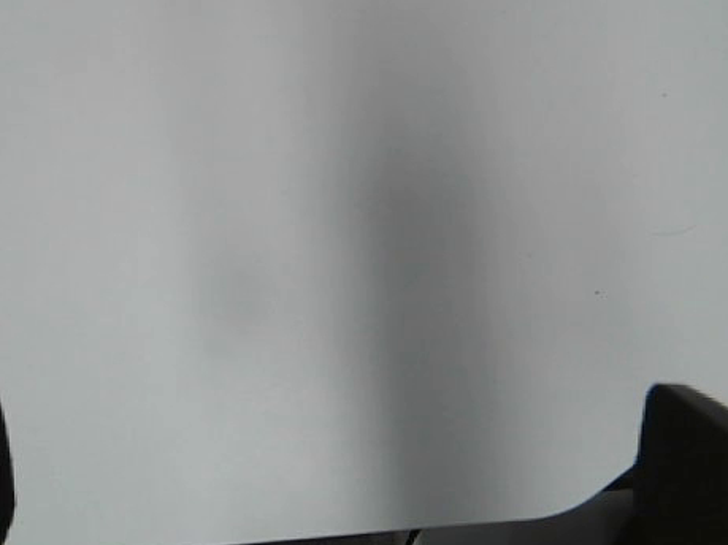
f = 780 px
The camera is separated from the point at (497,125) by 12.3 inches.
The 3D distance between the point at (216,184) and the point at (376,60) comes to 3.2 inches.
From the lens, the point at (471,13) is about 12.2 inches away.
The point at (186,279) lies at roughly 12.2 inches from the camera.
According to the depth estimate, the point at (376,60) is 12.2 inches from the camera.
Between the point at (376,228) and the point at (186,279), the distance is 3.1 inches.
